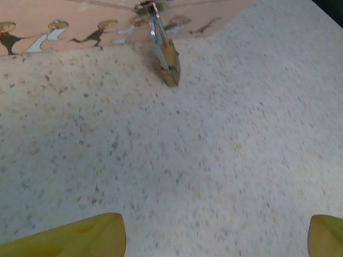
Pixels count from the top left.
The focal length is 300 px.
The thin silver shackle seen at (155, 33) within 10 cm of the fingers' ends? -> no
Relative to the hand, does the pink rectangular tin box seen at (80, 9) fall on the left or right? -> left
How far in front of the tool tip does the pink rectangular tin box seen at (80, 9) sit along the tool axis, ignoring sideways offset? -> approximately 10.5 cm
